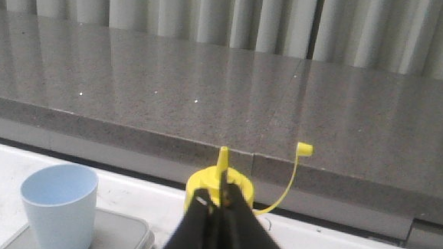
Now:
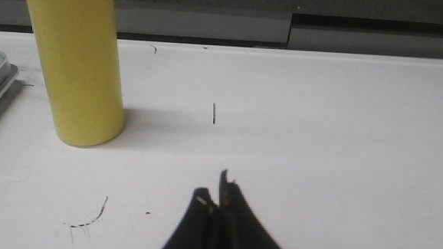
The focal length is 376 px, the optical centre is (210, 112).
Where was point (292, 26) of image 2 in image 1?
[413, 226]
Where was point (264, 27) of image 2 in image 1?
[383, 222]
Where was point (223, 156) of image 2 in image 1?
out of view
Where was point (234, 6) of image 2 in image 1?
[353, 200]
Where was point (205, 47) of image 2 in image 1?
[319, 230]
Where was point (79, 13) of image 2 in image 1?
hidden
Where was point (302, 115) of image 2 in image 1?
out of view
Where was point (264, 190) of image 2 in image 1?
out of view
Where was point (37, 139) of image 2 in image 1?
out of view
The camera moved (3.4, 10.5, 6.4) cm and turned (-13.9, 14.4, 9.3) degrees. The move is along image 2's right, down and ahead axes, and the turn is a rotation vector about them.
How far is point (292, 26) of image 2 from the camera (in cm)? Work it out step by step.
Same point in image 1: (413, 226)
Lens distortion: small
With the camera's turn undone = (413, 226) rotated by (13.9, -14.4, -9.3) degrees = (306, 103)
Disparity in y = 103 - 26 = 77 px
Pixels from centre = 103 - 112 = -9 px
Depth = (focal length × move down - pixels from centre × move ahead) / disparity = (376 × 10.5 - (-9) × 6.4) / 77 = (3948 - (-57.6)) / 77 = 4005.6 / 77 = 52.0 cm
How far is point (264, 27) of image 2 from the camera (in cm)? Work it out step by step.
Same point in image 1: (383, 222)
Lens distortion: small
With the camera's turn undone = (383, 222) rotated by (13.9, -14.4, -9.3) degrees = (281, 104)
Disparity in y = 104 - 27 = 77 px
Pixels from centre = 104 - 112 = -8 px
Depth = (focal length × move down - pixels from centre × move ahead) / disparity = (376 × 10.5 - (-8) × 6.4) / 77 = (3948 - (-51.2)) / 77 = 3999.2 / 77 = 51.9 cm
